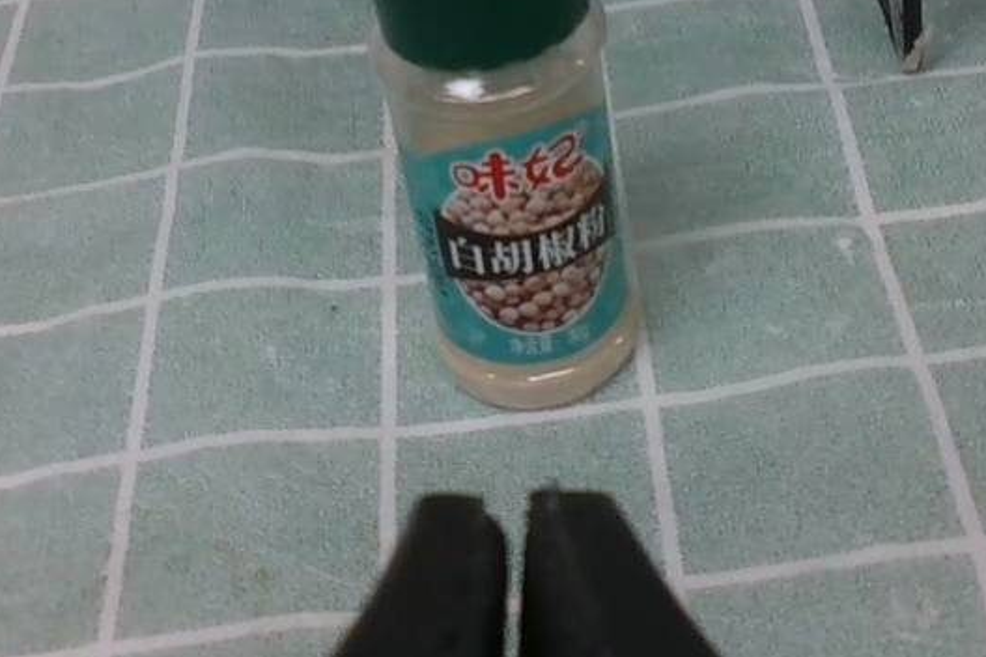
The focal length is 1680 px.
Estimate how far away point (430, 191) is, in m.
0.28
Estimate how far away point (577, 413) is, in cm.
30.6
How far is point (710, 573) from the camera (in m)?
0.28
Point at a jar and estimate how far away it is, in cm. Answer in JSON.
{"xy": [503, 120], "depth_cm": 26.7}
